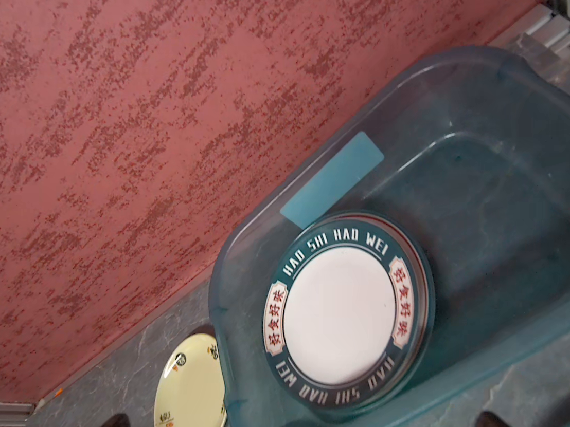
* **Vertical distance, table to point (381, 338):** 3 centimetres
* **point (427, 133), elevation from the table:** 2 centimetres
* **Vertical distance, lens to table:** 34 centimetres
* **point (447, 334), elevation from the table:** 0 centimetres
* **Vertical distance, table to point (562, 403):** 0 centimetres
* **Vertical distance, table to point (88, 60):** 28 centimetres
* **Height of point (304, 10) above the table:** 16 centimetres
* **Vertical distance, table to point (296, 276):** 3 centimetres
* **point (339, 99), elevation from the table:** 6 centimetres
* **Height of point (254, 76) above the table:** 16 centimetres
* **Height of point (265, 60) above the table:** 16 centimetres
